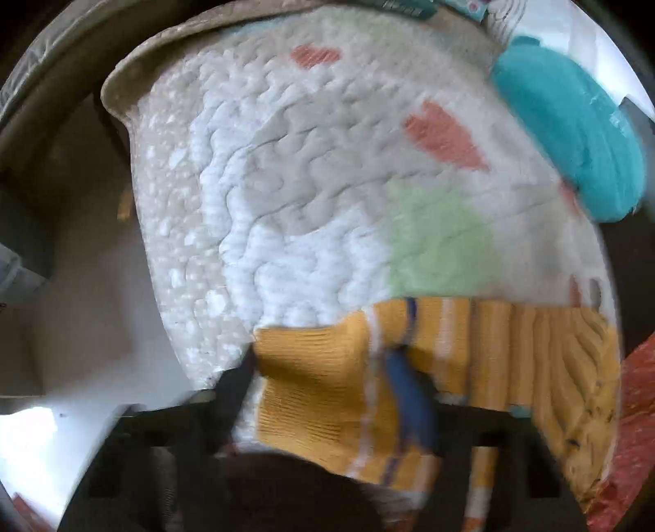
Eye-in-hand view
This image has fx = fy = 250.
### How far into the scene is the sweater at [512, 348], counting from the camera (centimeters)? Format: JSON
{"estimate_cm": 8.7}

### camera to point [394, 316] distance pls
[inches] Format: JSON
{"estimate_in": 3.7}

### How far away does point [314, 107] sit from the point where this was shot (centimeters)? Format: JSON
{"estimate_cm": 11.0}

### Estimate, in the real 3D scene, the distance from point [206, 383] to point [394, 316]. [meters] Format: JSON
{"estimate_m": 0.101}

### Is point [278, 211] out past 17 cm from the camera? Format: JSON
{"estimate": false}

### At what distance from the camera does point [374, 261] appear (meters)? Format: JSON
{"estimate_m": 0.105}

